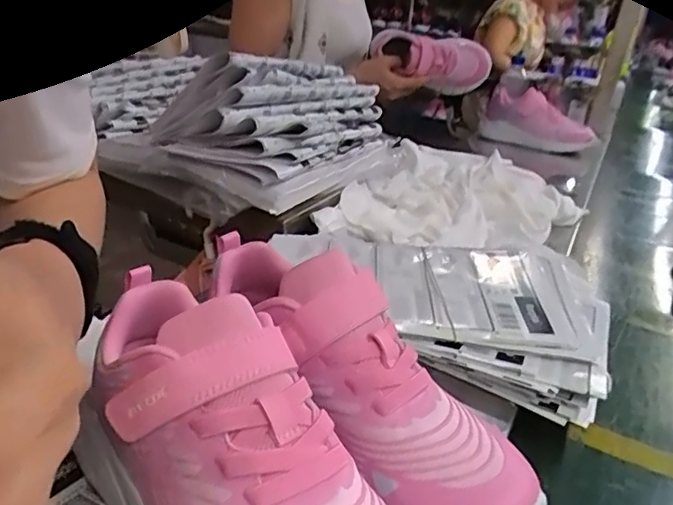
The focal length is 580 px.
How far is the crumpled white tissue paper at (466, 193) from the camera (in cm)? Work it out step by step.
Edges: (348, 184), (585, 214)
Actual size parallel to the image plane ≈ 29.9 cm
Size in pixels = √((585 - 348)² + (214 - 184)²) = 239 px
Distance = focal length × actual size / size in pixels = 580 × 29.9 / 239 = 72.6 cm
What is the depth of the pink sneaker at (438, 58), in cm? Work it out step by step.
Edges: (370, 53), (491, 69)
Actual size parallel to the image plane ≈ 22.6 cm
Size in pixels = √((491 - 370)² + (69 - 53)²) = 122 px
Distance = focal length × actual size / size in pixels = 580 × 22.6 / 122 = 107.4 cm
